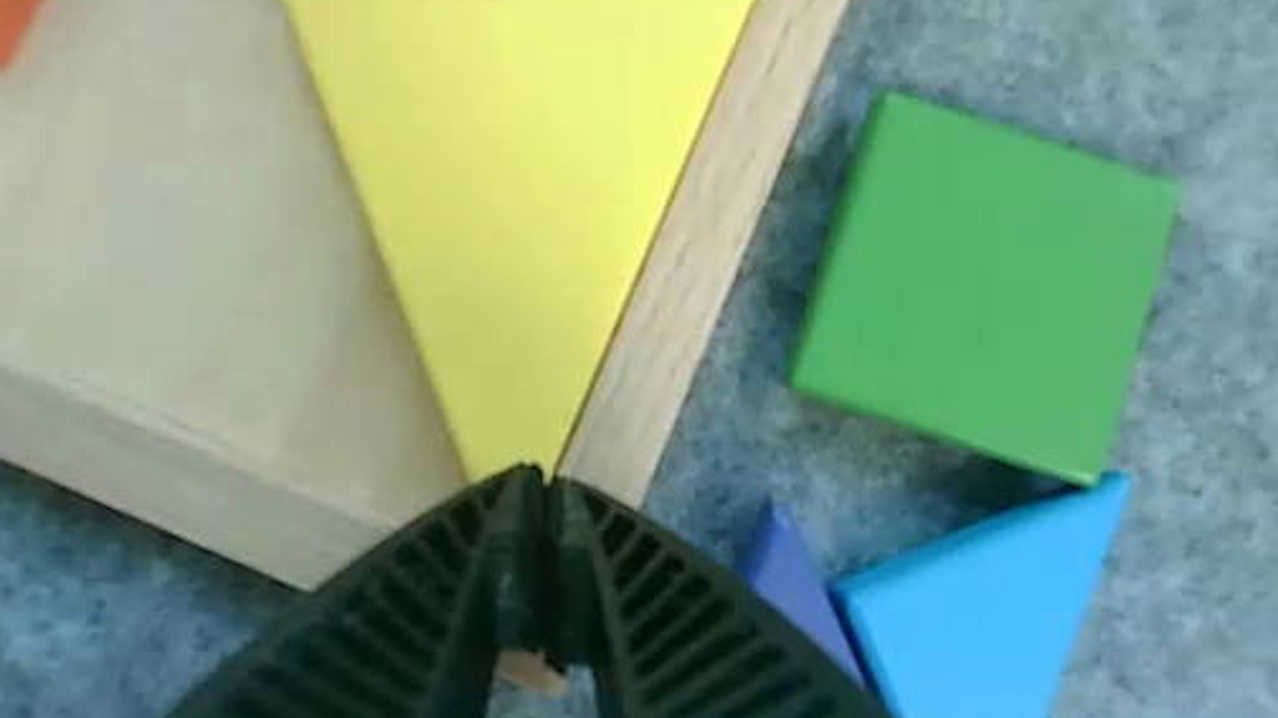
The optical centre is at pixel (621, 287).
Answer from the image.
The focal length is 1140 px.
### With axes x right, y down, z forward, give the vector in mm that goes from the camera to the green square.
40, 3, 126

